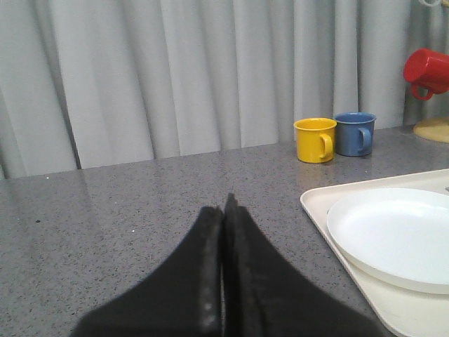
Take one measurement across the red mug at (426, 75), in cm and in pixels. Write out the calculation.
Actual size ≈ 10.2 cm
Opposite edges: (426, 48), (426, 100)
Size in pixels = 100 − 48 = 52 px
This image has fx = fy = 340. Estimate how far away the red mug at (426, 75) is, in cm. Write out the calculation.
Distance from the camera = focal length × actual size / size in pixels = 340 × 10.2 / 52 = 66.7 cm
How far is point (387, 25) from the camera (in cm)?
72.3
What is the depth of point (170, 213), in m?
0.52
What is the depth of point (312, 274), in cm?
36.8
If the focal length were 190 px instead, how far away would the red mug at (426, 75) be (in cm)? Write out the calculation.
Distance from the camera = focal length × actual size / size in pixels = 190 × 10.2 / 52 = 37.3 cm
